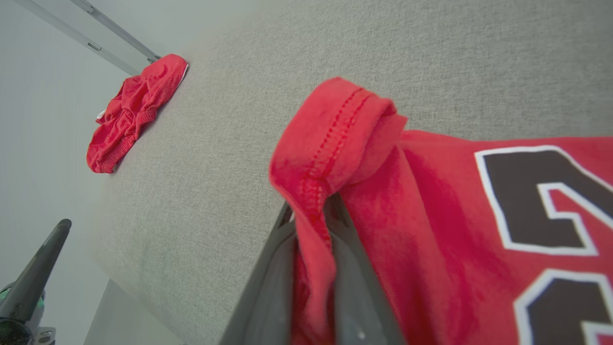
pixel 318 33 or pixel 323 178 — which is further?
pixel 318 33

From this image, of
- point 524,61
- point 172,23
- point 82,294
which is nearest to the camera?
point 524,61

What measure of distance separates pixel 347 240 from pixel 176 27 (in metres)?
1.13

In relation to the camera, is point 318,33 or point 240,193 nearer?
point 240,193

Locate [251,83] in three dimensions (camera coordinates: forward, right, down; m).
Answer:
(0.299, -0.068, -0.110)

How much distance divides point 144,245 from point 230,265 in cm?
16.6

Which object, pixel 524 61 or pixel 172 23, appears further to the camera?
pixel 172 23

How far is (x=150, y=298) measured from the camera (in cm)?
27.6

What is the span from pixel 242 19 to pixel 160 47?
2.868 ft

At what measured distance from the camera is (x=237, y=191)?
24.1cm

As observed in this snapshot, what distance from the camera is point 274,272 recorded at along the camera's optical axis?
6.6 cm

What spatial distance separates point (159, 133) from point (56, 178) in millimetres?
614

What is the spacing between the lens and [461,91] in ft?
0.54

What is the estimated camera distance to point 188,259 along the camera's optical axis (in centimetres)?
25.3

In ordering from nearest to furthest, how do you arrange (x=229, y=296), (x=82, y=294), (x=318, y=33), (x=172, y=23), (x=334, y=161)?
1. (x=334, y=161)
2. (x=229, y=296)
3. (x=318, y=33)
4. (x=82, y=294)
5. (x=172, y=23)

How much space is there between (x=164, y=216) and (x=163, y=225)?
0.034 ft

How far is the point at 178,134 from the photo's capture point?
1.144 feet

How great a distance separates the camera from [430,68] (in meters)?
0.18

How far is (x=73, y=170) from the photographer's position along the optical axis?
73.5cm

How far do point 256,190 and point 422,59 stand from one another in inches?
6.98

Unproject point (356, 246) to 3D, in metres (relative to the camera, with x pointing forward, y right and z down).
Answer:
(0.072, 0.015, 0.022)

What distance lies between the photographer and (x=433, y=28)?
195mm

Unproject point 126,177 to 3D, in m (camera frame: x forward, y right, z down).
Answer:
(0.403, -0.306, 0.008)
